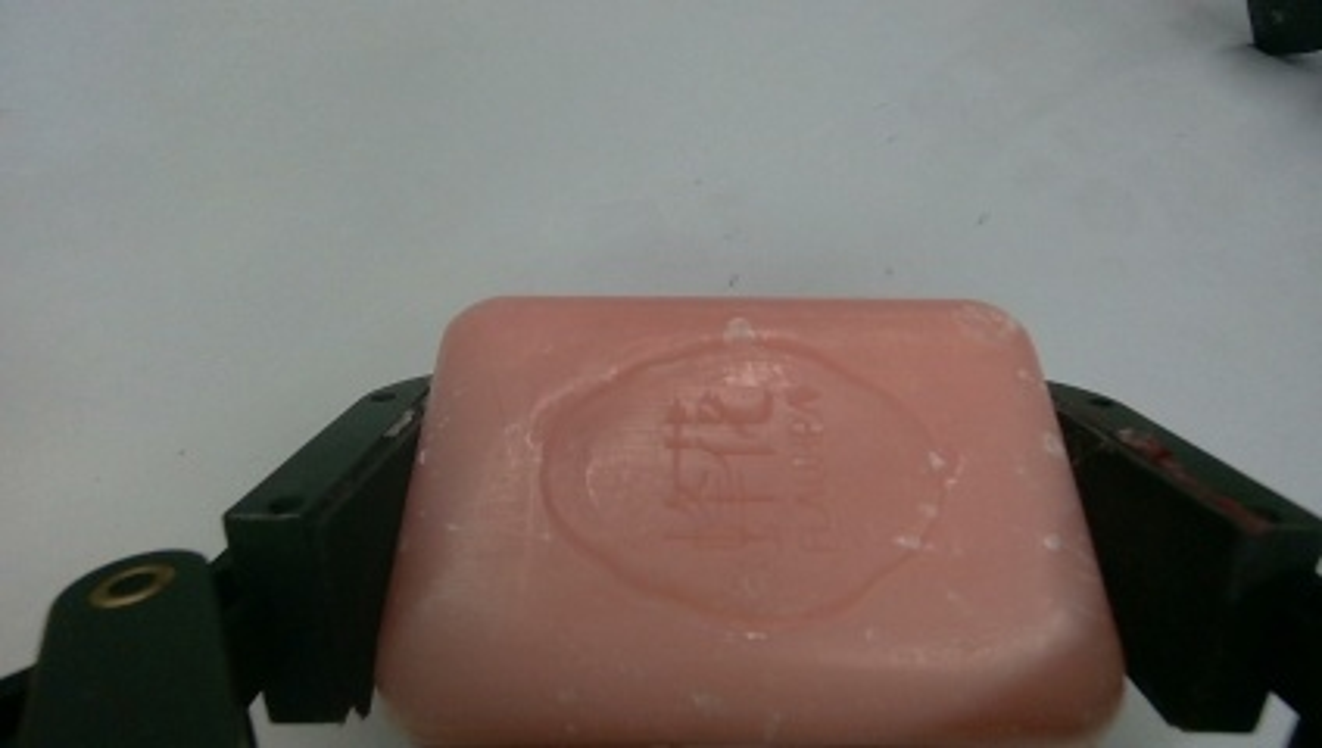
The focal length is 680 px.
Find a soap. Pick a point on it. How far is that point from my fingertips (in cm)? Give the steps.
Where the fingertips would meet: at (719, 419), depth ≈ 11.4 cm
Soap: at (749, 518), depth ≈ 6.9 cm
Ahead = object depth - fingertip depth = 6.9 - 11.4 = -4.5 cm
Right of the fingertips ≈ -0.1 cm
Down from the fingertips ≈ 0.7 cm
Straight-line distance = sqrt(ahead^2 + right^2 + down^2) = sqrt((-4.5)^2 + (-0.1)^2 + 0.7^2) = 4.6 cm
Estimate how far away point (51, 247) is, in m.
0.130
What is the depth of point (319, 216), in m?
0.134
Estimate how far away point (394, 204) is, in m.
0.136
